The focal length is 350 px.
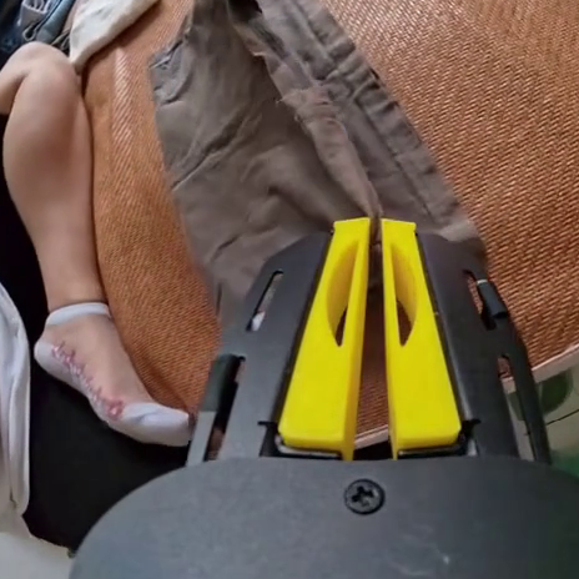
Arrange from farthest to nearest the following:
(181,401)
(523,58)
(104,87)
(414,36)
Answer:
1. (104,87)
2. (181,401)
3. (414,36)
4. (523,58)

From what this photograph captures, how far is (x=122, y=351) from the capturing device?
1.321ft

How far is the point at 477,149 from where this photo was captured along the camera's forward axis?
203 mm

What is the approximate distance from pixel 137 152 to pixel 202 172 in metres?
0.142

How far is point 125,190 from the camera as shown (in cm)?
41.0

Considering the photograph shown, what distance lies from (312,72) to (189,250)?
0.198m

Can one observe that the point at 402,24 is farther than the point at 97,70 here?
No

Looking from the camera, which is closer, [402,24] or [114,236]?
[402,24]

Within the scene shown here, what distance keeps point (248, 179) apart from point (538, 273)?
24.1 centimetres

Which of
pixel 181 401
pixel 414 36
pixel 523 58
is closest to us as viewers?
pixel 523 58

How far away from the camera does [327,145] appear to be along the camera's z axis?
0.803 feet

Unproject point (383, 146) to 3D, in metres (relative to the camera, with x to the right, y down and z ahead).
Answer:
(0.066, -0.104, 0.234)

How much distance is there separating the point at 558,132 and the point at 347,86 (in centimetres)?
16.9

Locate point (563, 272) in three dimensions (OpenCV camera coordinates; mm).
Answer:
(175, -5, 180)

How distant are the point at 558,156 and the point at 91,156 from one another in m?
0.583

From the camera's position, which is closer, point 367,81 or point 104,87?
point 367,81

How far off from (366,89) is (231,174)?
0.139 meters

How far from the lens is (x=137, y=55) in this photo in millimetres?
428

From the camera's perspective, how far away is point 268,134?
0.284 m

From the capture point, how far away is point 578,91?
16.0 cm

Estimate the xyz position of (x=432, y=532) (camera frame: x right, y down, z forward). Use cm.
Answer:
(1.8, 3.7, 4.3)

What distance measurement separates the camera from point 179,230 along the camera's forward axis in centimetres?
35.0

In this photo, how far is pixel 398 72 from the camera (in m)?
0.228
